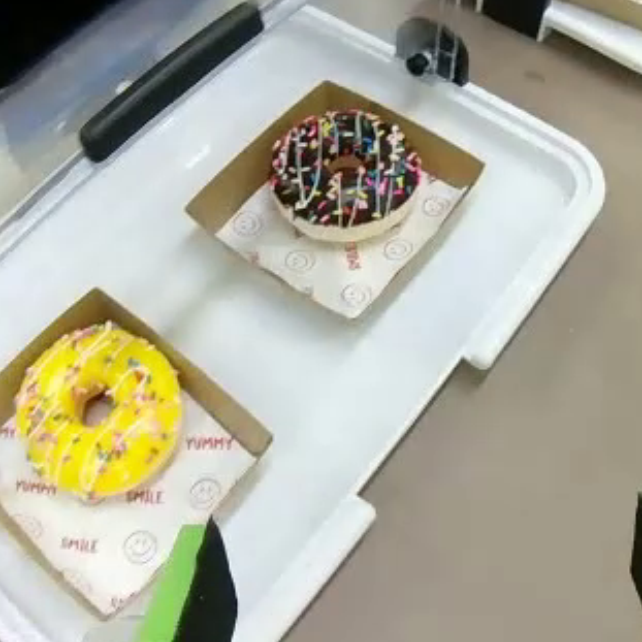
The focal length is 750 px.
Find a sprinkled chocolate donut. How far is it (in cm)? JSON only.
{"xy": [347, 172], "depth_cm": 44.8}
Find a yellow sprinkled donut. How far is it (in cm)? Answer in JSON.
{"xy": [95, 461], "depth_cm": 35.2}
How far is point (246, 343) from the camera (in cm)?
42.8
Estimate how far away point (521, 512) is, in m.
0.39
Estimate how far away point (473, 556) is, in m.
0.38
